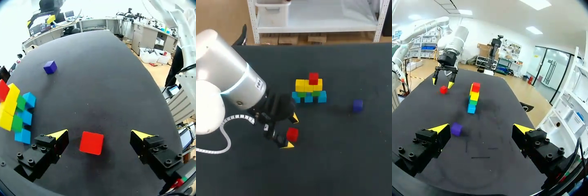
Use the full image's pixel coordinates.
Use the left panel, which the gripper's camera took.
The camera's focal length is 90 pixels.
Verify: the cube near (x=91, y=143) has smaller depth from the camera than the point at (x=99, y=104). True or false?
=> True.
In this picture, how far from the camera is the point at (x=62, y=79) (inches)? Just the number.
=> 8.9
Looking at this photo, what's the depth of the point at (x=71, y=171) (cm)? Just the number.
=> 10.6
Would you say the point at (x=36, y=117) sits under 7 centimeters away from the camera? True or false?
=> False.
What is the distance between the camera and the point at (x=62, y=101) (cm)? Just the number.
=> 18.5
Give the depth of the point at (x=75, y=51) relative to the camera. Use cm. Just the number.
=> 31.7
